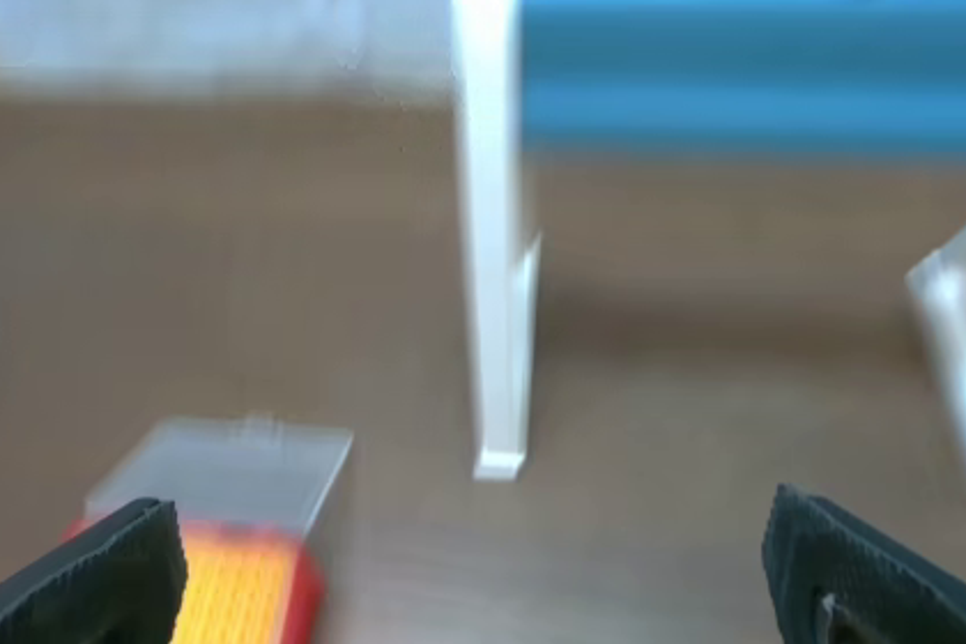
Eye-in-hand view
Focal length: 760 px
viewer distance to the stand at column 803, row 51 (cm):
26.7
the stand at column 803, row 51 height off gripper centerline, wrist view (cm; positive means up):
1.7
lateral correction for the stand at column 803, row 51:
right
